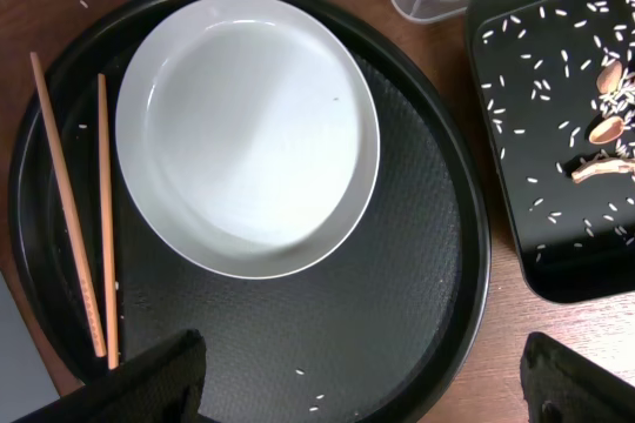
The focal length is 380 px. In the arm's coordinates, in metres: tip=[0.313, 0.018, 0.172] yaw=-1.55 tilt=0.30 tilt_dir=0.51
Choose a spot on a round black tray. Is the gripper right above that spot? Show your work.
Round black tray: at (366, 322)
Going straight down, the gripper lands at: (398, 219)
Error right in the image ≈ -0.023 m
Error up in the image ≈ -0.081 m
Image right, in the arm's axes = (cos(yaw), sin(yaw)) = (cos(-1.55), sin(-1.55)) = (0.021, -1.000)
Image up, in the arm's axes = (-sin(yaw), cos(yaw)) = (1.000, 0.021)
Move = error right × image right + error up × image up = -0.023 × (0.021, -1.000) + (-0.081) × (1.000, 0.021) = (-0.081, 0.021) m
Target = tip + move = (0.313, 0.018) + (-0.081, 0.021) = (0.232, 0.039) m
Distance to move = √((-0.081)² + 0.021²) = 0.084 m
Lined up (within 0.02 m)? 0.084 ≥ 0.02, so no
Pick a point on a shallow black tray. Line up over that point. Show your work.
Shallow black tray: at (601, 269)
Going straight down, the gripper lands at: (398, 219)
Error right in the image ≈ 0.132 m
Error up in the image ≈ -0.028 m
Image right, in the arm's axes = (cos(yaw), sin(yaw)) = (cos(-1.55), sin(-1.55)) = (0.021, -1.000)
Image up, in the arm's axes = (-sin(yaw), cos(yaw)) = (1.000, 0.021)
Move = error right × image right + error up × image up = 0.132 × (0.021, -1.000) + (-0.028) × (1.000, 0.021) = (-0.025, -0.133) m
Target = tip + move = (0.313, 0.018) + (-0.025, -0.133) = (0.288, -0.115) m
Distance to move = √((-0.025)² + (-0.133)²) = 0.135 m
Lined up before moving (within 0.02 m)? 0.135 ≥ 0.02, so no
